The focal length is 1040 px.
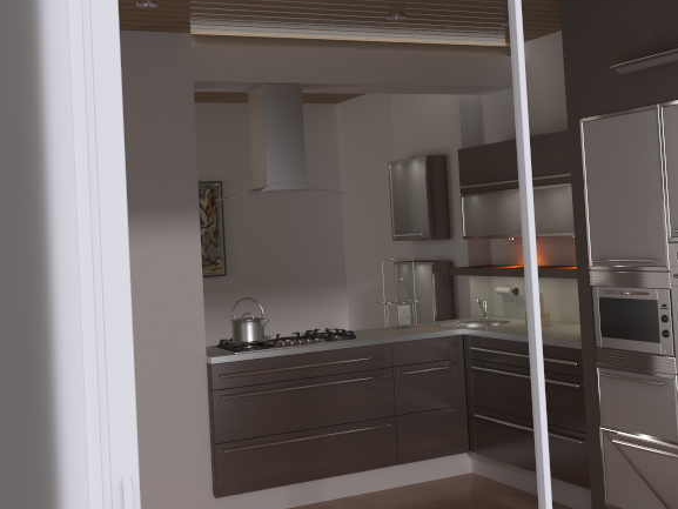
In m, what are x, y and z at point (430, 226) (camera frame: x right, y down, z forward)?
(0.64, -0.20, 7.27)

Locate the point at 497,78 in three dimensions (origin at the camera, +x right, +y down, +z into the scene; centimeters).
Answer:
(103, -114, 665)

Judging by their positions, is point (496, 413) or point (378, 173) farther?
point (378, 173)

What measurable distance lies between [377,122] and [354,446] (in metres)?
3.33

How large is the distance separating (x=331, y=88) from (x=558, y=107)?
1.41m

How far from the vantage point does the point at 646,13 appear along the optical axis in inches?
182

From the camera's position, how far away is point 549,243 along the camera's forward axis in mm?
6487

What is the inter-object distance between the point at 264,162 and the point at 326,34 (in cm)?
83

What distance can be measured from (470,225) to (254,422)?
1925 mm

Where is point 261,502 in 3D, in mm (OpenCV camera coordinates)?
(-425, 1382, 6017)

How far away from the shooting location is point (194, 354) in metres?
5.86

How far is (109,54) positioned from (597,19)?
328 centimetres

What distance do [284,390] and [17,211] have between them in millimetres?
3897

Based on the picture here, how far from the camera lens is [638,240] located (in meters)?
4.81

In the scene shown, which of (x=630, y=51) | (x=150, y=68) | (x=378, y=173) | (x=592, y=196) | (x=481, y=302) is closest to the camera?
(x=630, y=51)

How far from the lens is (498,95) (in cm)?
691

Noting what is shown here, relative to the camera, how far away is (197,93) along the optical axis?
8.31m

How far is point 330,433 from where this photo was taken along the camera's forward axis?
6068 mm

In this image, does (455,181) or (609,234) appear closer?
(609,234)

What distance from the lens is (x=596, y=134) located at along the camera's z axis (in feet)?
16.5

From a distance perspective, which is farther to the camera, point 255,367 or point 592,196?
point 255,367

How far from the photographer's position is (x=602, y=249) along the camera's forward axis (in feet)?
16.6

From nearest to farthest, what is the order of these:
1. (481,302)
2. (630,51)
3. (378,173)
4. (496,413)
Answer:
1. (630,51)
2. (496,413)
3. (481,302)
4. (378,173)
